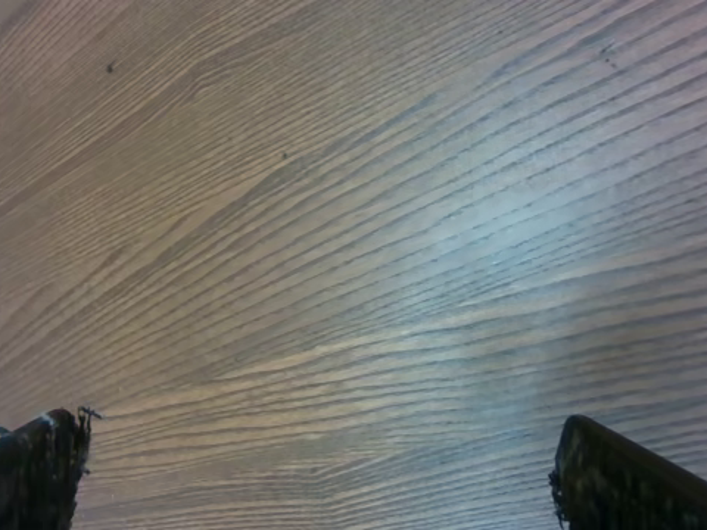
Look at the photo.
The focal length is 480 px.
distance from camera to the spot at pixel column 19, row 134 (cm):
42.4
the spot at pixel column 444, row 439 distance from the spot at pixel column 265, row 27 (cm):
28.9
camera-to-spot at pixel column 522, row 351 distance (cm):
26.0
camera range to the spot at pixel column 251, row 476 (cm):
32.5
the spot at pixel column 265, row 27 vs the spot at pixel column 684, row 122 nearer:
spot at pixel column 684, row 122
